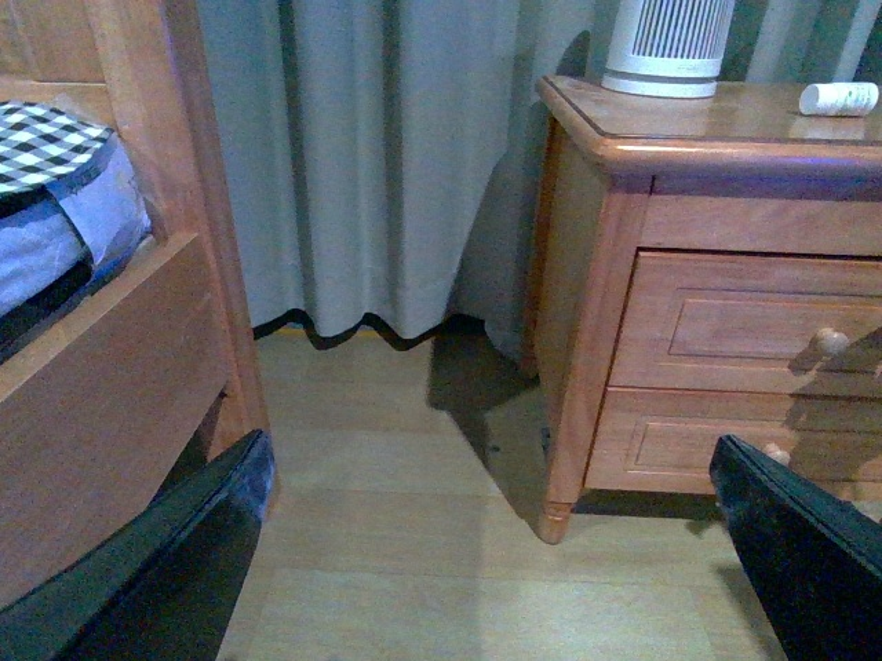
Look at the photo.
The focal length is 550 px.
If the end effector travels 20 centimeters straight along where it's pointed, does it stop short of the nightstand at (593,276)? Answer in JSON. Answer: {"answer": true}
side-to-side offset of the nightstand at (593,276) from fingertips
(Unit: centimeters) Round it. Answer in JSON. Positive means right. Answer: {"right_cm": 12}
